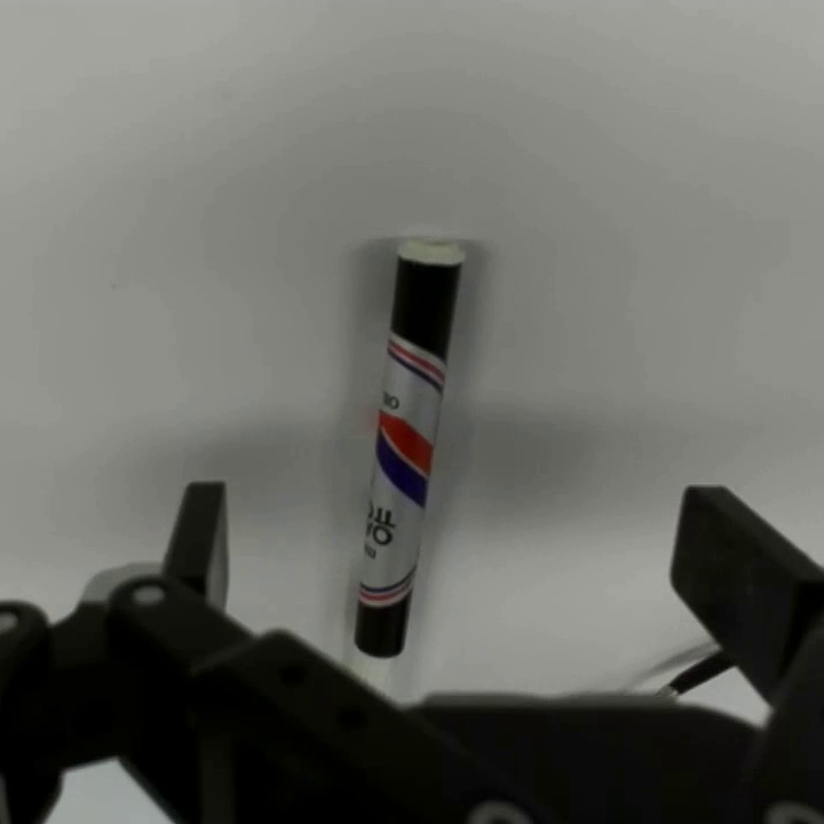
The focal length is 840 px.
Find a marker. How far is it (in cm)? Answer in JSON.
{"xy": [429, 259], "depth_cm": 20.0}
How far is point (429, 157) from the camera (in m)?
0.205
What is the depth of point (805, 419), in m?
0.230
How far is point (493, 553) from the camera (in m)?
0.246
